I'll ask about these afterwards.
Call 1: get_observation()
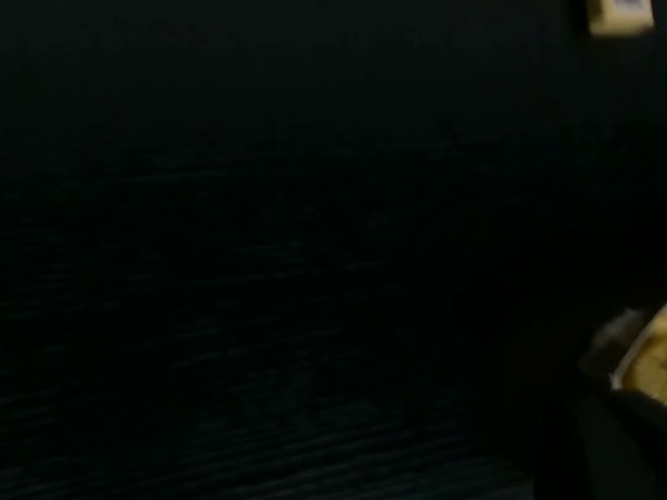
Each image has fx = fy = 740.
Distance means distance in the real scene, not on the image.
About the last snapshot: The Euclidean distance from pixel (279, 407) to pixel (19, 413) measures 84 millimetres.
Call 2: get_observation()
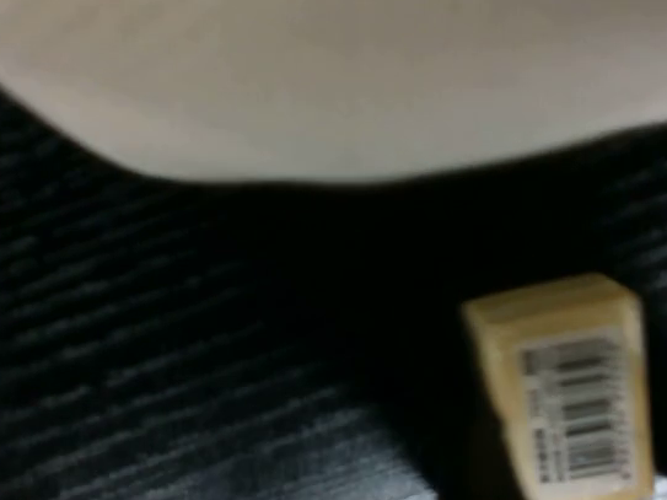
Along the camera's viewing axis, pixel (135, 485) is 122 millimetres out.
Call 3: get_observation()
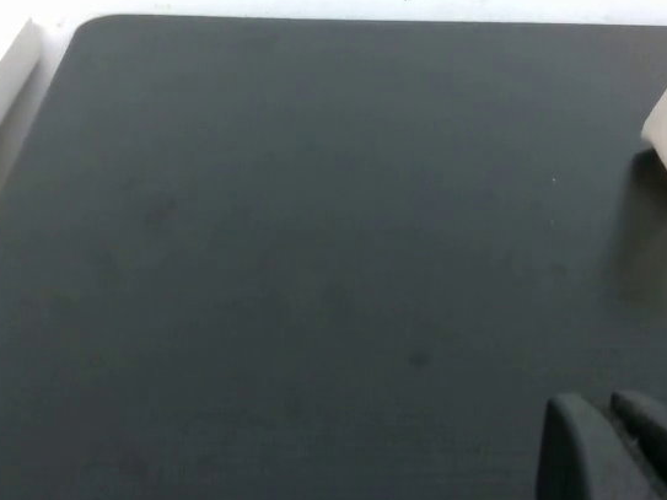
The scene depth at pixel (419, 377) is 294 millimetres.
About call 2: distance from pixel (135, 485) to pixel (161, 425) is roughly 11 millimetres
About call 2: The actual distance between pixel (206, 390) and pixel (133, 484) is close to 20 millimetres.
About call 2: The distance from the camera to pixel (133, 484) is 123 millimetres.
